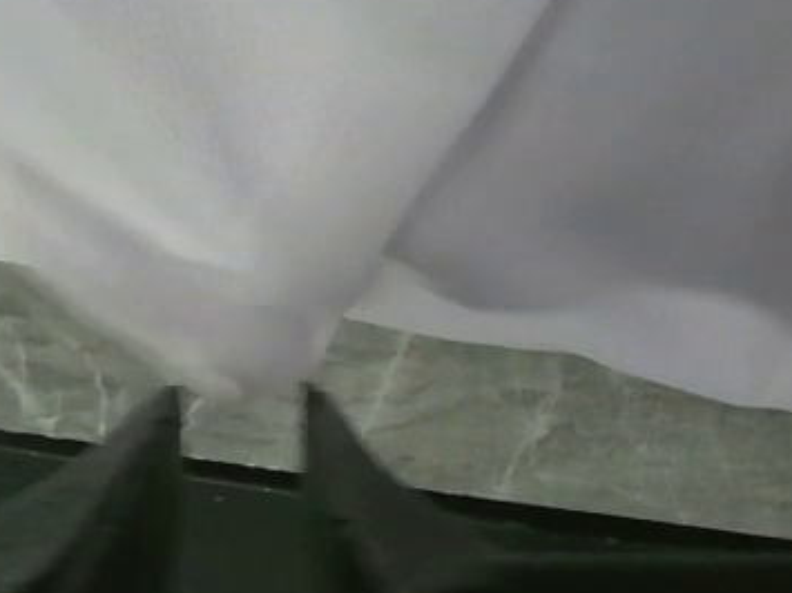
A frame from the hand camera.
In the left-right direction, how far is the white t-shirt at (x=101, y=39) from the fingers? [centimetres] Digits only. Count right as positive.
-2.7
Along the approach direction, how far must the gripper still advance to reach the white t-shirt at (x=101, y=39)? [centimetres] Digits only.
6.1
